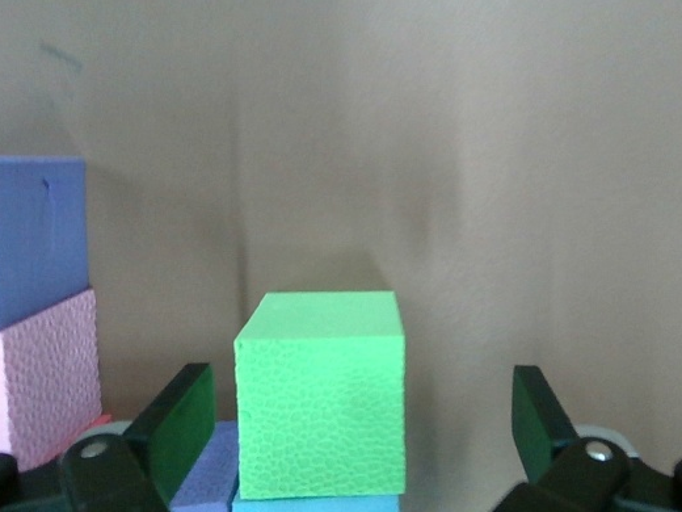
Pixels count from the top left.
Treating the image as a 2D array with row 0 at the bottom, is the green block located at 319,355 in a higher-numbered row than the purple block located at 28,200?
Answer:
no
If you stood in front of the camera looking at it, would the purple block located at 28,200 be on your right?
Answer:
yes
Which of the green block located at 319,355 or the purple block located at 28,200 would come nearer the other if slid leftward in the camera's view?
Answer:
the green block
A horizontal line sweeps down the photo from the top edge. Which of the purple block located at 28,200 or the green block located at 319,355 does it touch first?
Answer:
the purple block
